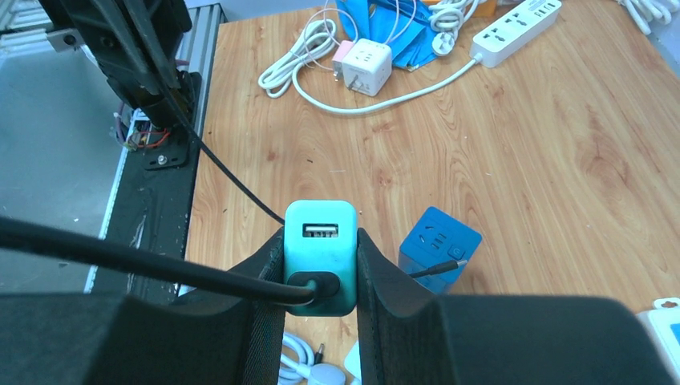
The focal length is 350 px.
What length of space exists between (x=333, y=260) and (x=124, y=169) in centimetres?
53.4

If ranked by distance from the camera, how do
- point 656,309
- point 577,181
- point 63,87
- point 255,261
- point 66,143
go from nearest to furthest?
point 255,261
point 656,309
point 577,181
point 66,143
point 63,87

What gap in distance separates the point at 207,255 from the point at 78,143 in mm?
339

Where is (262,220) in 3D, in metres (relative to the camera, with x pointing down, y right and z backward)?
(0.040, -0.100, -0.464)

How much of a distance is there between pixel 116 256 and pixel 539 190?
1.563ft

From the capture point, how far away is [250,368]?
0.250ft

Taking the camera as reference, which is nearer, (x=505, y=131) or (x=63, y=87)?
(x=505, y=131)

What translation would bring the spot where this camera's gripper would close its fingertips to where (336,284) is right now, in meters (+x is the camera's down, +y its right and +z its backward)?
(0.011, 0.006, 0.037)

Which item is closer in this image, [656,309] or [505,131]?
[656,309]

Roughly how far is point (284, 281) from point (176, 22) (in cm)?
18.4

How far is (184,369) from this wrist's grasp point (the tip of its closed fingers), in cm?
10.0

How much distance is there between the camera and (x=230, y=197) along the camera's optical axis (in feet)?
1.60

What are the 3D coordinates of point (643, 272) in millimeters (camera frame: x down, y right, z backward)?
(89, 332, -370)

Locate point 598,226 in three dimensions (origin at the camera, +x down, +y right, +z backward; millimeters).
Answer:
(42, 306, -400)

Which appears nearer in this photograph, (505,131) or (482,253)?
(482,253)

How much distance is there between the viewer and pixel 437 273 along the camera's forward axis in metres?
0.31

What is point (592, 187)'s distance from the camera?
0.42 meters

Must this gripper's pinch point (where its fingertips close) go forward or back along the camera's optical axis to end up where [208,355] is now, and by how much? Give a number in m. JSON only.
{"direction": "back", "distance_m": 0.095}

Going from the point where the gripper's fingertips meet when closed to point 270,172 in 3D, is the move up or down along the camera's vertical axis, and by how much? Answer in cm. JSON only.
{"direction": "up", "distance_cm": 4.5}

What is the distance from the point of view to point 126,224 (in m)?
0.48

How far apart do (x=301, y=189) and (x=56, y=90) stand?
1.822 feet

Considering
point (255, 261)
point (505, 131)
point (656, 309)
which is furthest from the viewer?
point (505, 131)

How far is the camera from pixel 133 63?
15.9 centimetres

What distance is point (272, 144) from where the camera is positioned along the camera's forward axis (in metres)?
0.52

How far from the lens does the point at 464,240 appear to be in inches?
12.84

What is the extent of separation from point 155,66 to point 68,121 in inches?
23.56

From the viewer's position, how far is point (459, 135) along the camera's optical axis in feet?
1.60
